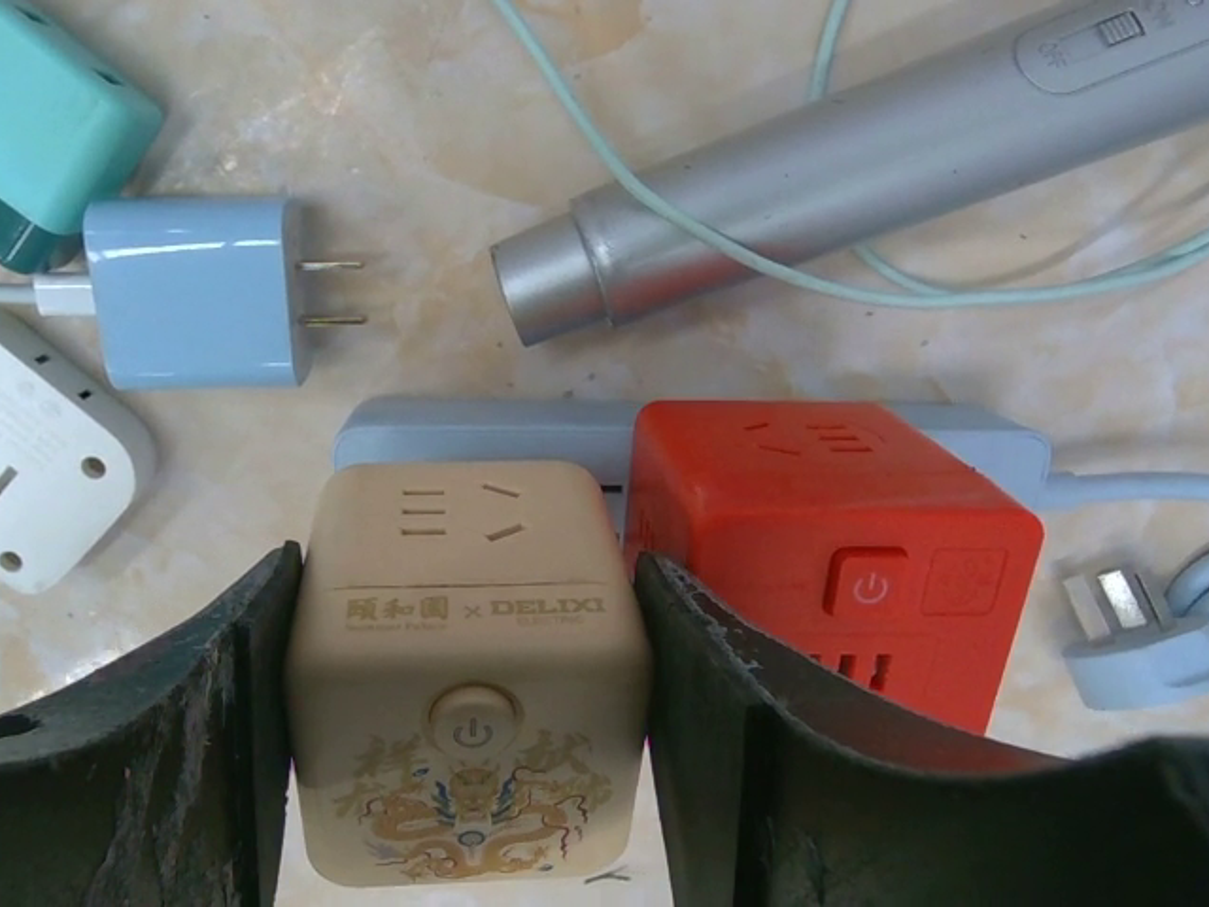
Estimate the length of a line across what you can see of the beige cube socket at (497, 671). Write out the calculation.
Physical size: about 5.2 cm
Edge pixels: (287, 677), (649, 668)
Size in pixels = sqrt((649 - 287)^2 + (677 - 668)^2) = 362 px
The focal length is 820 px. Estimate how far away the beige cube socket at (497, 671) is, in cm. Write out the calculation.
Depth = focal length * physical size / size in pixels = 820 * 5.2 / 362 = 11.8 cm
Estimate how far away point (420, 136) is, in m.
0.191
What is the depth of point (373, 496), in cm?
15.0
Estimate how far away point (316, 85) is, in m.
0.186
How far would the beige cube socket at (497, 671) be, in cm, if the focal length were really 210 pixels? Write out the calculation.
Depth = focal length * physical size / size in pixels = 210 * 5.2 / 362 = 3.0 cm
